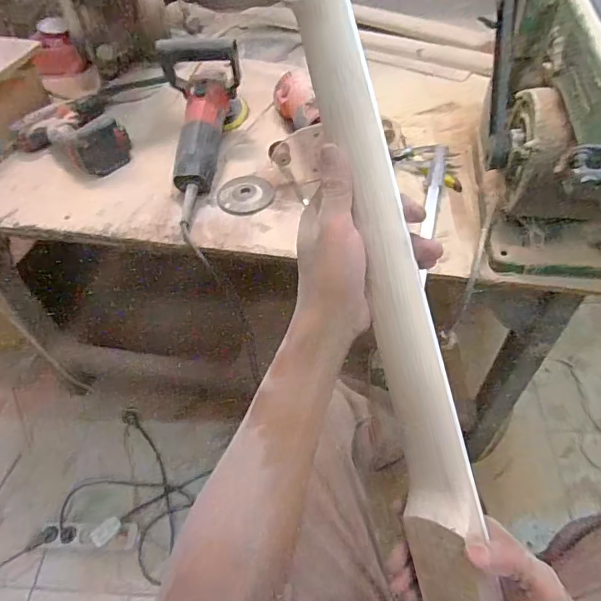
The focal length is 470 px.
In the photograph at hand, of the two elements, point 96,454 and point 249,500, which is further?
point 96,454

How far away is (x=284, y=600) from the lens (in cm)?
48.8

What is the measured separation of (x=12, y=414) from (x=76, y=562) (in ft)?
1.523

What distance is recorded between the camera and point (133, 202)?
0.727 m

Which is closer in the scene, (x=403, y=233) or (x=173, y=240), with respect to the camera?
(x=403, y=233)

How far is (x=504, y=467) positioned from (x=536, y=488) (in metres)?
0.081

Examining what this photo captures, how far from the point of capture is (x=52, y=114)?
825 mm

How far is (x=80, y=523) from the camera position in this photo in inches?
42.78

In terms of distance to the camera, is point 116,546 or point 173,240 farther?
point 116,546

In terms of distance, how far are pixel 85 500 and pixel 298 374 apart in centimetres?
101.7

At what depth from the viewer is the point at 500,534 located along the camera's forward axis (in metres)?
0.383

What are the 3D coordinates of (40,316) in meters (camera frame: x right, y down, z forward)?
(-0.653, 0.040, 1.173)

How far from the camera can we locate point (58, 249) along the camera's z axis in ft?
3.604

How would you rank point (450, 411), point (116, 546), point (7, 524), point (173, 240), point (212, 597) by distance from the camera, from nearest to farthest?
point (212, 597), point (450, 411), point (173, 240), point (116, 546), point (7, 524)

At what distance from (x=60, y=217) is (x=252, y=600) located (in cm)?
60.9

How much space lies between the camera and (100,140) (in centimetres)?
74.3

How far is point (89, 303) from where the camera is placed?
1198 millimetres

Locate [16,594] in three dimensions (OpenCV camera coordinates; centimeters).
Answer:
(-62.6, 64.6, 102.3)

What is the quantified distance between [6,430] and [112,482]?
355mm

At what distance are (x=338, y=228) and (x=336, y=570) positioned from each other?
0.400 m

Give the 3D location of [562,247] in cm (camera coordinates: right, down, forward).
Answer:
(32.6, -6.6, 60.0)

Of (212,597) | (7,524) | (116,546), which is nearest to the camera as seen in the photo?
(212,597)

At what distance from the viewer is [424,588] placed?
39.7cm
